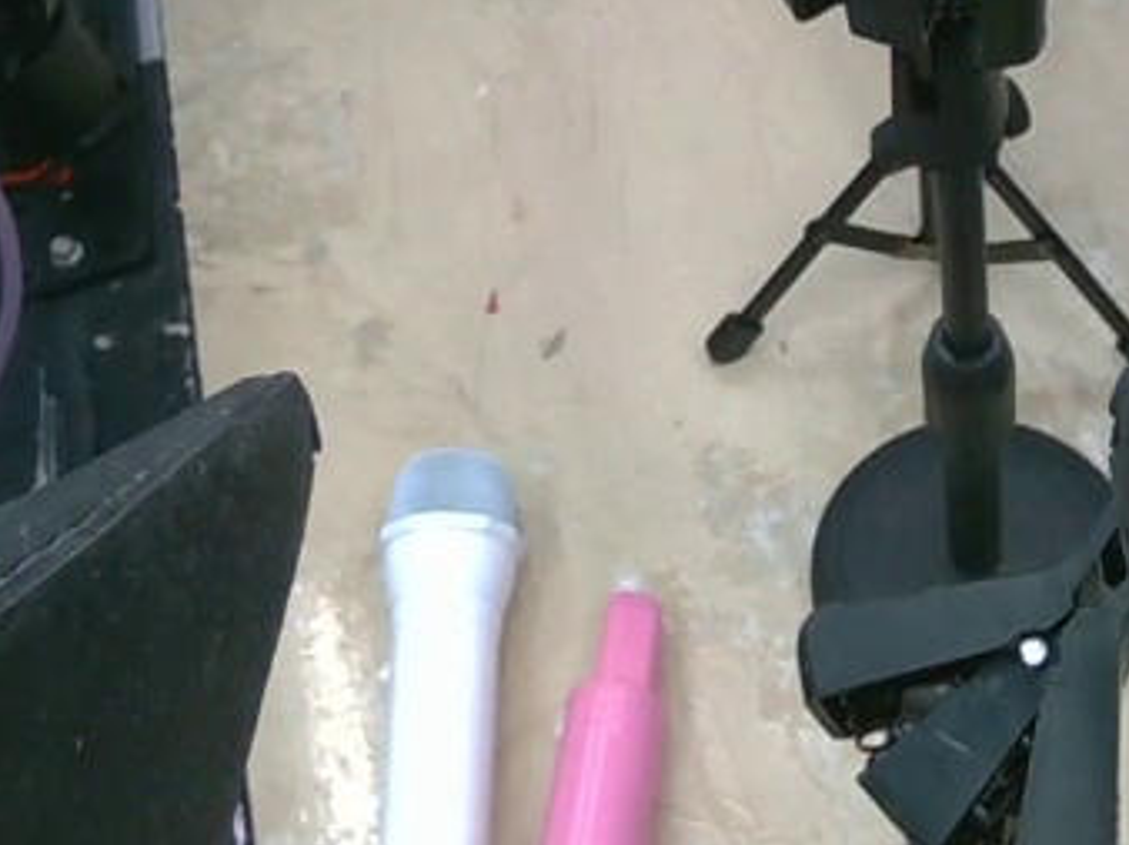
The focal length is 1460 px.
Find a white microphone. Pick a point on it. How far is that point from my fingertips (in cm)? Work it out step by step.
Where the fingertips would meet: pixel (696, 484), depth ≈ 14.8 cm
White microphone: pixel (455, 516), depth ≈ 47.8 cm
Forward = object depth - fingertip depth = 47.8 - 14.8 = 33.0 cm
Right of the fingertips ≈ -8.4 cm
Down from the fingertips ≈ 6.9 cm
Total distance = √(forward² + right² + down²) = √(33.0² + (-8.4)² + 6.9²) = 34.7 cm
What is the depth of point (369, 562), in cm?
52.5
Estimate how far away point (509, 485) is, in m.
0.51
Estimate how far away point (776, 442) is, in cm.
52.9
